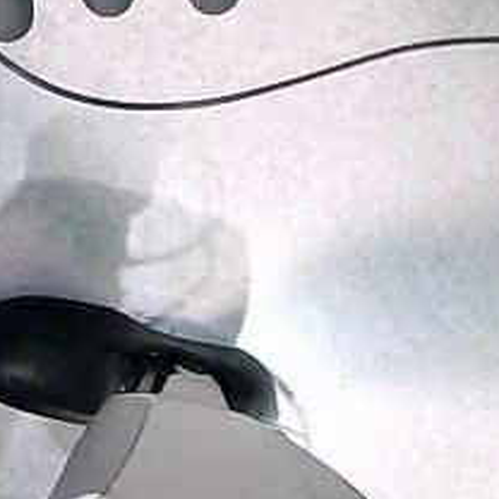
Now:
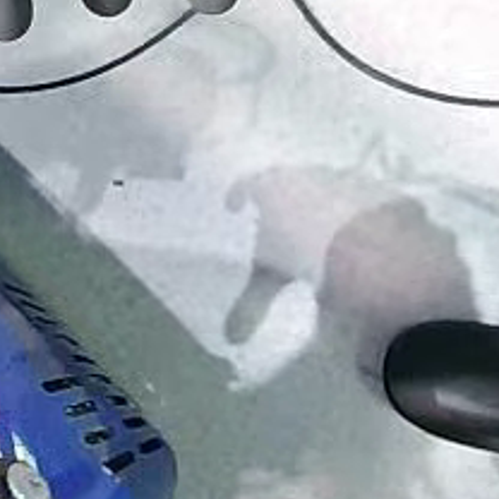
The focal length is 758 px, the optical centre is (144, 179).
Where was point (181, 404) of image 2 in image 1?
out of view
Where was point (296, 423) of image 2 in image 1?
out of view
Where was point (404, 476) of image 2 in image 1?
out of view
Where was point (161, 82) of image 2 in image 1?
out of view
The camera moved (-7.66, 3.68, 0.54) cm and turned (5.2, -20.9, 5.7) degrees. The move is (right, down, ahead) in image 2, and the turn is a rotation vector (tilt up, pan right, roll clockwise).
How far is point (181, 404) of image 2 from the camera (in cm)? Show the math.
Same point in image 1: out of view, so can't triangulate
Depth ≈ 53.4 cm
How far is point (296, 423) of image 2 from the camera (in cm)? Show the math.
Same point in image 1: out of view, so can't triangulate
Depth ≈ 51.9 cm
